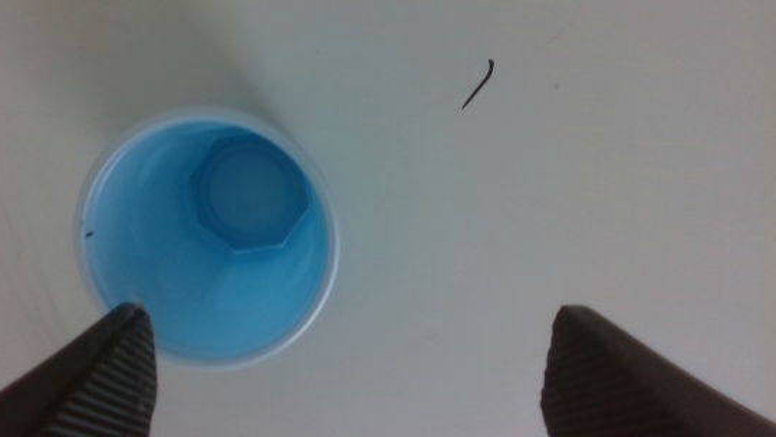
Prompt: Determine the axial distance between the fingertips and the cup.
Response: Approx. 11.8 cm

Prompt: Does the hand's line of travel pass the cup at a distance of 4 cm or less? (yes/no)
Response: No

